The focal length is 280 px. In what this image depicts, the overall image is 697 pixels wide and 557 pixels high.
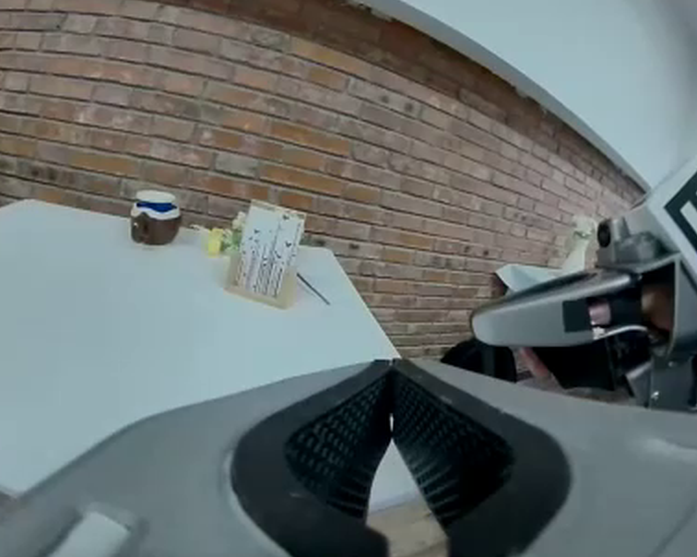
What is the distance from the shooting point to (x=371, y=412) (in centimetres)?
10.5

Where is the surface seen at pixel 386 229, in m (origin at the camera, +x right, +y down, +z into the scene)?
(0.119, -0.155, 0.874)

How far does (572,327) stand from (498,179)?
38.81 inches

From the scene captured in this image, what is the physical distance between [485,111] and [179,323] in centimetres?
103.3

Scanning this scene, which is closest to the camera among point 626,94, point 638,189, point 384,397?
point 384,397

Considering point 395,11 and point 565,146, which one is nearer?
point 395,11

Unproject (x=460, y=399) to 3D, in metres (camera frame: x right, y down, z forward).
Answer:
(0.033, 0.039, 0.081)

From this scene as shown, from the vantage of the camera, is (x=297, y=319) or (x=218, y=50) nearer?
(x=297, y=319)

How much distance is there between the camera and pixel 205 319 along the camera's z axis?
0.358 meters

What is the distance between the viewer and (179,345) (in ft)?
0.996

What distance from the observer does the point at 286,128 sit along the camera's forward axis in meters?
0.677

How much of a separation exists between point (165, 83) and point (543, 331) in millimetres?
882

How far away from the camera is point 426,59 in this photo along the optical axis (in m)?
0.664

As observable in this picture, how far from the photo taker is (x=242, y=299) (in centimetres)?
42.5

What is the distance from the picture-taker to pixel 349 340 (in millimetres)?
394

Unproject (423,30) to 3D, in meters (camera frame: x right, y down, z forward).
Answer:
(0.190, -0.699, 0.577)

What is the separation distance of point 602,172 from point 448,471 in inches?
69.49

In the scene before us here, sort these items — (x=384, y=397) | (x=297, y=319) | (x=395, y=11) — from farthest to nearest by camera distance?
(x=395, y=11)
(x=297, y=319)
(x=384, y=397)

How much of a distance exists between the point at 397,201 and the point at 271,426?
0.839m

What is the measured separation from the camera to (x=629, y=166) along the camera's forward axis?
3.180ft

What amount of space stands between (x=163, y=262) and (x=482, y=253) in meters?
1.030

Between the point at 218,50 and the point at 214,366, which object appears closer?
the point at 214,366

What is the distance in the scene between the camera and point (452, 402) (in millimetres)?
80
